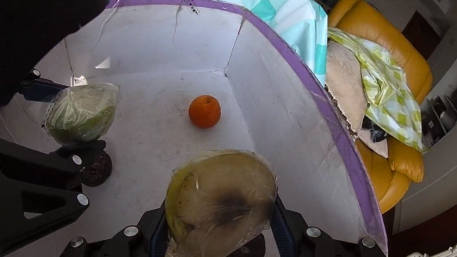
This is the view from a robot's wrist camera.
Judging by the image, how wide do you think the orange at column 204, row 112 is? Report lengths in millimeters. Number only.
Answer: 38
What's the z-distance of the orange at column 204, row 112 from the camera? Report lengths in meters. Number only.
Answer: 0.209
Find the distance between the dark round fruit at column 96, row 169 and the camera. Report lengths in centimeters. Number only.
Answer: 14.8
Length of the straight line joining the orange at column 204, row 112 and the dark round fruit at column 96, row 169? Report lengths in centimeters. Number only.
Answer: 12.7
